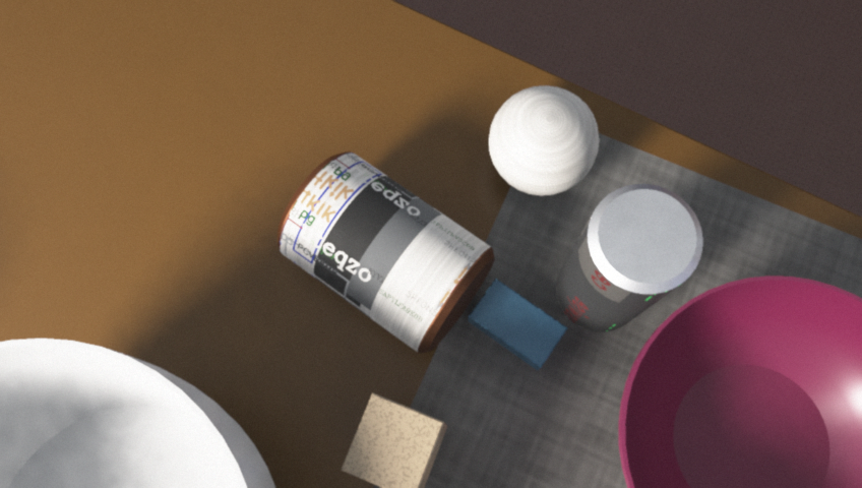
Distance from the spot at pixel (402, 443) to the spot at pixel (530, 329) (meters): 0.121 meters
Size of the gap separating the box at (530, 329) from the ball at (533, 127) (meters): 0.056 meters
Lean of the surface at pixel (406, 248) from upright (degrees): 87°
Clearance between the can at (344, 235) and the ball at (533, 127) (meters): 0.042 meters
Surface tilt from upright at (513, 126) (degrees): 53°
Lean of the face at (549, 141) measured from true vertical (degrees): 67°
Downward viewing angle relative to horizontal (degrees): 75°
